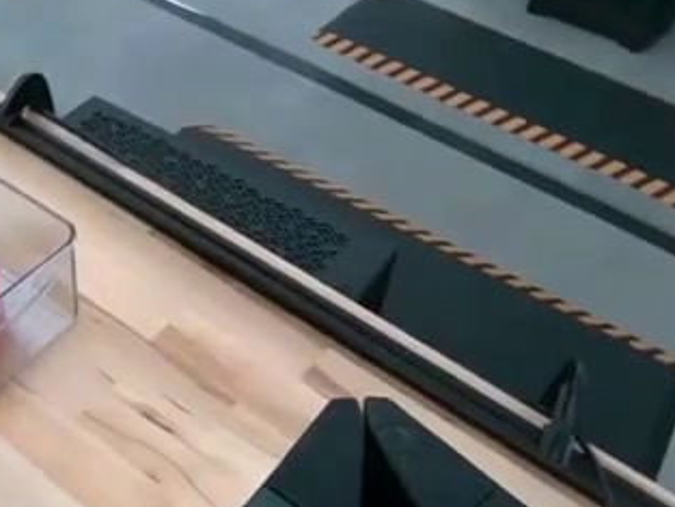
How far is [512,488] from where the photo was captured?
515mm

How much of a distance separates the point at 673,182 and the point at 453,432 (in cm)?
189.9

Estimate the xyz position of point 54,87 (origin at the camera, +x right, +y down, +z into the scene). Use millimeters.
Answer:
(-899, -524, 2213)

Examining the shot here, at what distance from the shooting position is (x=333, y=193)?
78.27 inches

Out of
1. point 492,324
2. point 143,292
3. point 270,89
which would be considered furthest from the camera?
point 270,89

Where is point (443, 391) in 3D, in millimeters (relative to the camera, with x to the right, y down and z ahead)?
(82, 109, 552)

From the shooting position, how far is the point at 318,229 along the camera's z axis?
1.031 m

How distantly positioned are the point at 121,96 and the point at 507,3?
5.071ft

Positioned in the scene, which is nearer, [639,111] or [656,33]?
[639,111]

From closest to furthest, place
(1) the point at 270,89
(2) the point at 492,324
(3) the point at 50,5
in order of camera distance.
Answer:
(2) the point at 492,324, (1) the point at 270,89, (3) the point at 50,5

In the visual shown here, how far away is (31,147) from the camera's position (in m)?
0.700

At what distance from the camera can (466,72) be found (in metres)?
2.480

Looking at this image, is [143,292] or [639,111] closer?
[143,292]

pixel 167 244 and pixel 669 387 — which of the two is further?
pixel 669 387

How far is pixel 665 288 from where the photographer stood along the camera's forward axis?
1.873 metres

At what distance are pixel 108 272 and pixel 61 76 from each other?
1878 millimetres

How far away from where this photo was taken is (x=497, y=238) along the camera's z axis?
6.362ft

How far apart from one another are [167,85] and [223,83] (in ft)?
0.592

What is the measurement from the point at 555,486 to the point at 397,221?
1.446 metres

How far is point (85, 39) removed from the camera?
240.6 centimetres

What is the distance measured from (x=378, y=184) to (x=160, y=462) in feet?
5.264

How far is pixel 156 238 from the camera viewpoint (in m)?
0.641

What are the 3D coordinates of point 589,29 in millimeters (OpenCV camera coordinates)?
(934, -829, 2748)
